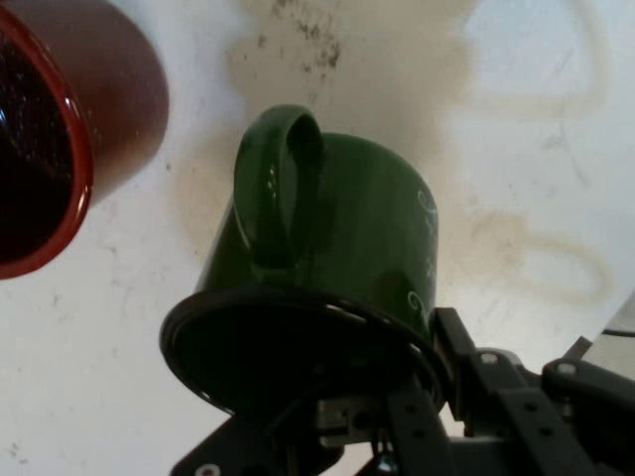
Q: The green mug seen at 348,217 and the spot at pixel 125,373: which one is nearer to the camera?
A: the green mug seen at 348,217
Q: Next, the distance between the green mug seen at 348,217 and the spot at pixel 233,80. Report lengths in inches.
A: 5.0 inches
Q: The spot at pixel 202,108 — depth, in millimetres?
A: 268 millimetres
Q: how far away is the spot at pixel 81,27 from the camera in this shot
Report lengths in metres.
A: 0.210 metres
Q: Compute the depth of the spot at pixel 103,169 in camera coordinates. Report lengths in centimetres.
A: 20.0 centimetres
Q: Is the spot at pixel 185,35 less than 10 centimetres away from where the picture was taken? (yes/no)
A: no
